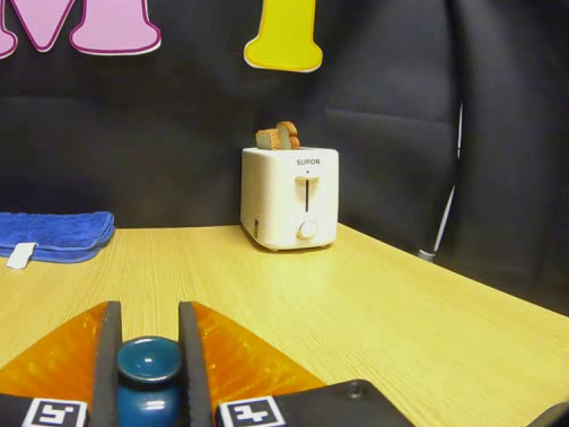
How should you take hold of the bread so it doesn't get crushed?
Grip it lightly by its sides.
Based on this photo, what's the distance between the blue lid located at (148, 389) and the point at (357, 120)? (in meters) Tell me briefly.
Close to 0.671 m.
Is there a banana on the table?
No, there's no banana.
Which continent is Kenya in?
Africa.
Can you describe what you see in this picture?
A gripper with orange fingers is holding a blue object above a light wooden table, with a white toaster holding bread and a folded blue towel further back against a black backdrop.
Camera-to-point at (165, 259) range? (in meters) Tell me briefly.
I'd estimate 0.525 m.
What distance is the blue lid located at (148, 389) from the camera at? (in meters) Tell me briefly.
Around 0.097 m.
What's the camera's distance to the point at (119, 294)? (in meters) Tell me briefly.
Around 0.387 m.
